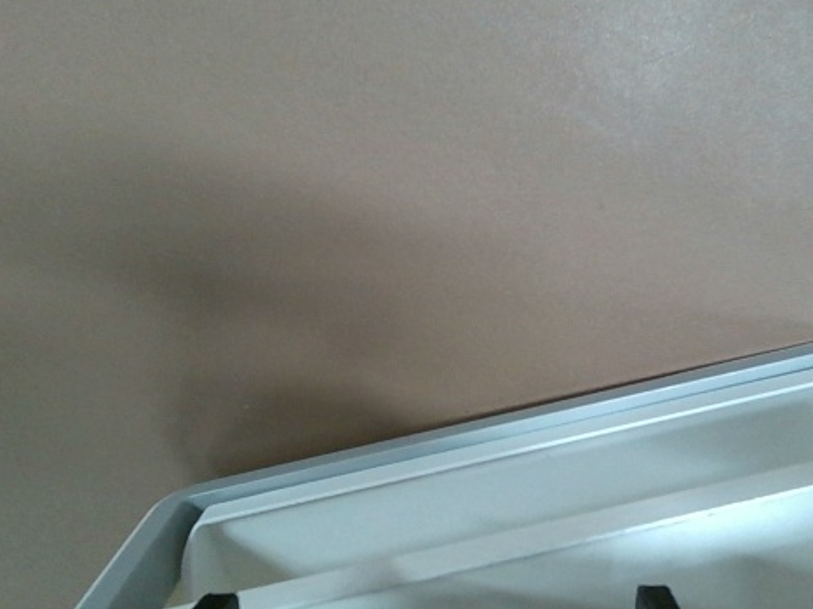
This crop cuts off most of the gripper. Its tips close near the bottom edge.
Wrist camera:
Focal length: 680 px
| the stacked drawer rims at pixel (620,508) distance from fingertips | 5 centimeters |
